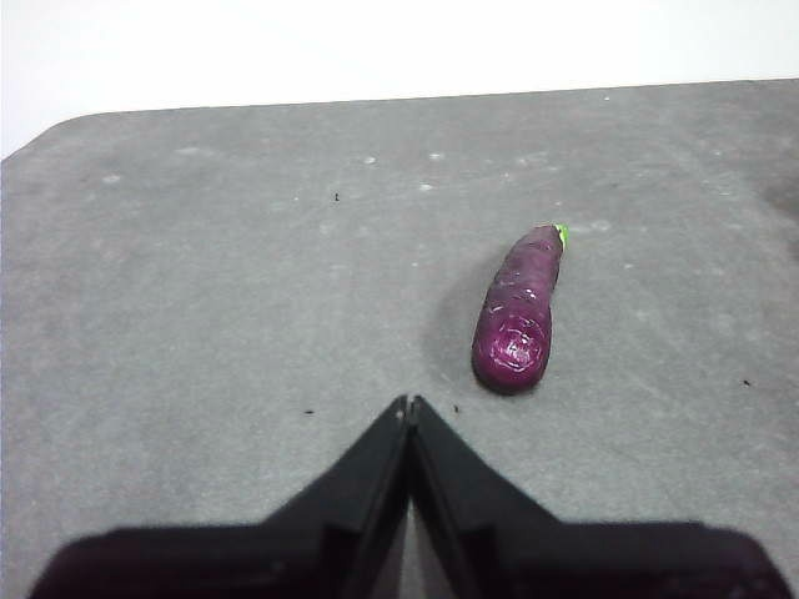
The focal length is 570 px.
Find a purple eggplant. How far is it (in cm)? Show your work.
Location: (512, 342)
Edge pixels: (485, 302), (549, 312)
Size in pixels = √((549 − 485)² + (312 − 302)²) = 65 px
Real size ≈ 3.2 cm
Depth = focal length × real size ÷ size in pixels = 570 × 3.2 ÷ 65 = 28.1 cm
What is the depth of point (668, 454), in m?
0.251
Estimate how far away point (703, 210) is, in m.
0.433
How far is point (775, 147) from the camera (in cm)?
52.7
